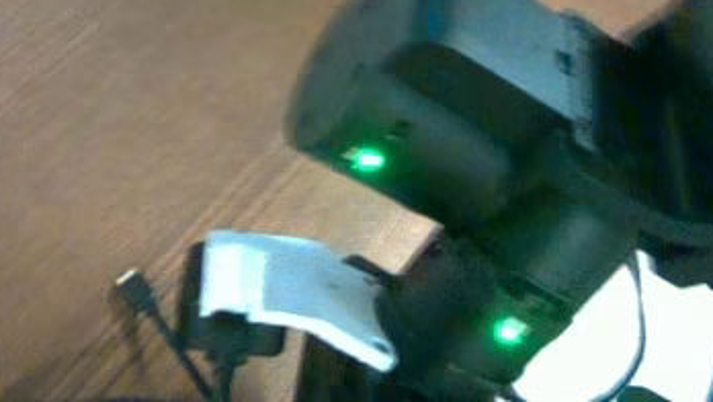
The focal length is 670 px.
closer one (pixel x=711, y=105, pixel x=589, y=386):
pixel x=711, y=105
lens-to-pixel x=507, y=257 distance (mm):
217
estimated 3D distance, pixel x=589, y=386 to pixel x=248, y=15 (mm):
345
pixel x=371, y=288 depth beyond pixel x=558, y=288 (mm):
42
pixel x=248, y=15 depth estimate (mm):
493
viewer distance to pixel x=101, y=325 (mm):
358
3D dist pixel x=558, y=288 to pixel x=507, y=257 (mm):
19
